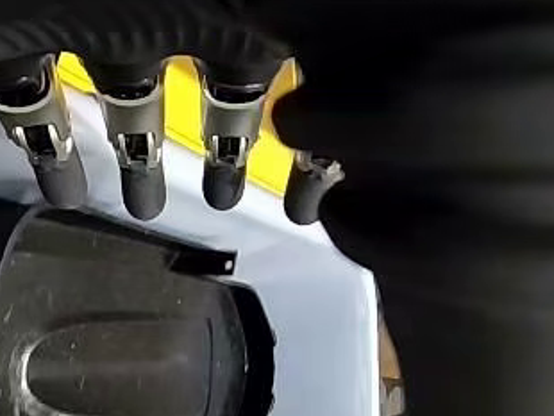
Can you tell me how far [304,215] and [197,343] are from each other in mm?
177

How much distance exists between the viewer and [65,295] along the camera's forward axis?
0.246 meters

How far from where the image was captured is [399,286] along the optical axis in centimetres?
6.5

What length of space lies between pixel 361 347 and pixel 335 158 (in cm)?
34.6

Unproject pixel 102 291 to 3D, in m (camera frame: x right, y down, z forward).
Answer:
(-0.086, 0.040, 0.267)

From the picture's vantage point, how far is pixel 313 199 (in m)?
0.170

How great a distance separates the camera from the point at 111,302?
0.271 metres

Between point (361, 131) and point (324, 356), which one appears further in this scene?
point (324, 356)

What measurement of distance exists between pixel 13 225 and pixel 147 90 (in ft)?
0.284

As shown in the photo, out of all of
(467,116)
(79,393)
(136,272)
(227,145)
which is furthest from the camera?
(136,272)

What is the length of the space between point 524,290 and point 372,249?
1.5 centimetres

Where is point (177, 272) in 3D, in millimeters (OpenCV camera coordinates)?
(-56, 36, 317)

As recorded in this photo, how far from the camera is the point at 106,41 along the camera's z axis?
0.085 meters

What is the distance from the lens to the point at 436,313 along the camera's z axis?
6.3 cm

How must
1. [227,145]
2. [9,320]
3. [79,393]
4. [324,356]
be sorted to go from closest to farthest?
[227,145] < [9,320] < [79,393] < [324,356]

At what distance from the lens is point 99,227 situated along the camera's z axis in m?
0.266

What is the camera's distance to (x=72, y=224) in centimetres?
25.1

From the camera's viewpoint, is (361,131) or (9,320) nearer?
(361,131)

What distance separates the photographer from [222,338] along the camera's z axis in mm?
347

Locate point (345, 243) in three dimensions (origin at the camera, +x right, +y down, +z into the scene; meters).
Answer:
(0.008, 0.004, 0.070)

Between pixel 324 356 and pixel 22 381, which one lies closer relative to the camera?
pixel 22 381

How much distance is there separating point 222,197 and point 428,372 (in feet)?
0.405

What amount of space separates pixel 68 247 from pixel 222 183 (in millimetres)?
112
